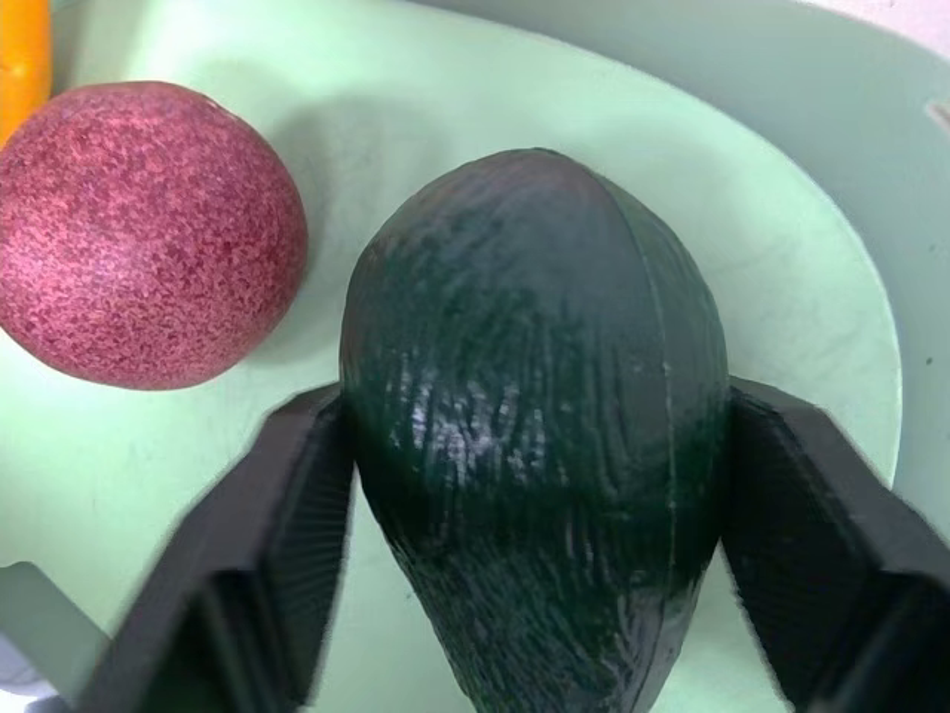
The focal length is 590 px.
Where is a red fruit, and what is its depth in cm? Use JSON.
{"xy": [153, 223], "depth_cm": 9.9}
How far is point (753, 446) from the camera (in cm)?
7.6
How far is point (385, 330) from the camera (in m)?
0.07
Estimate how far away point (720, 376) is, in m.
0.08
